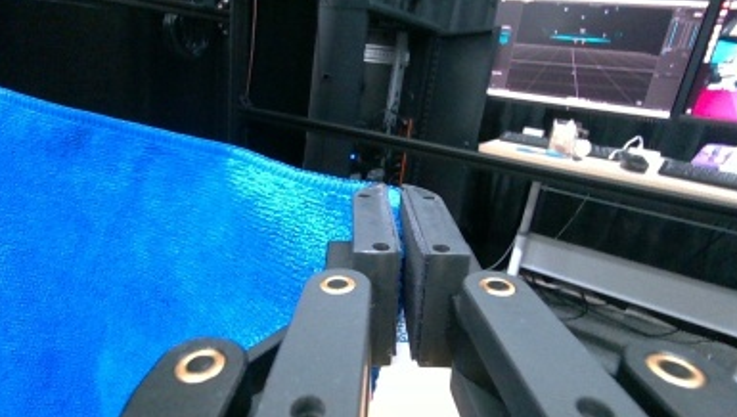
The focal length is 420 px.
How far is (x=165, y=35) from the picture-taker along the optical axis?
1.298 metres

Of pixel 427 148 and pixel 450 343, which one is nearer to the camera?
pixel 450 343

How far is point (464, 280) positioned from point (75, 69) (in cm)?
141.8

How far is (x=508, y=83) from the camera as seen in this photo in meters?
1.470

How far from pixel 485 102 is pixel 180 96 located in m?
1.048

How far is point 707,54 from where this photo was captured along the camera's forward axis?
1.221 metres

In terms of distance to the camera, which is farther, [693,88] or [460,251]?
[693,88]

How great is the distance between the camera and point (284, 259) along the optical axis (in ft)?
0.457

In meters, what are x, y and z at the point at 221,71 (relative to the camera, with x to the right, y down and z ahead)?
(-0.527, -0.490, 1.469)

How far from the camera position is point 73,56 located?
1.128 meters

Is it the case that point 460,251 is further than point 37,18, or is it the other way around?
point 37,18

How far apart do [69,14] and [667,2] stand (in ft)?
5.584

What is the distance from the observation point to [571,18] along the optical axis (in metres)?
1.352

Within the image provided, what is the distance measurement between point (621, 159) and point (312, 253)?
1.319m

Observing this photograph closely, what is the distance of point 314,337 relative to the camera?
0.058m

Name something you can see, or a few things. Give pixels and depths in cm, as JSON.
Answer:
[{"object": "towel", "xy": [98, 215], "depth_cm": 17.8}]

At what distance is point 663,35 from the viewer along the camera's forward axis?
49.93 inches

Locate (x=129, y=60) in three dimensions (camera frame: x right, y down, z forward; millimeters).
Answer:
(-729, -453, 1242)
